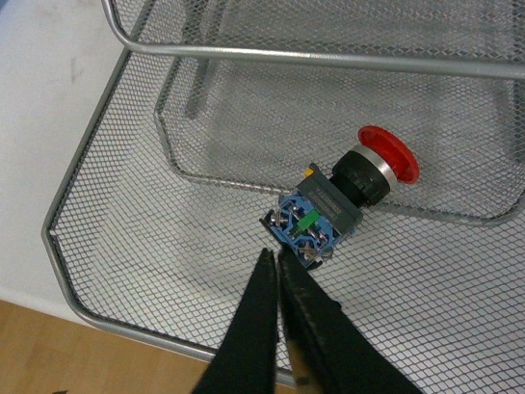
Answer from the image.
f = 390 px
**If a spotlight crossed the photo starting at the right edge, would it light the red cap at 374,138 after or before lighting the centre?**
before

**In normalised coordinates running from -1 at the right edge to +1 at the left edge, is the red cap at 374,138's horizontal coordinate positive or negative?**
negative

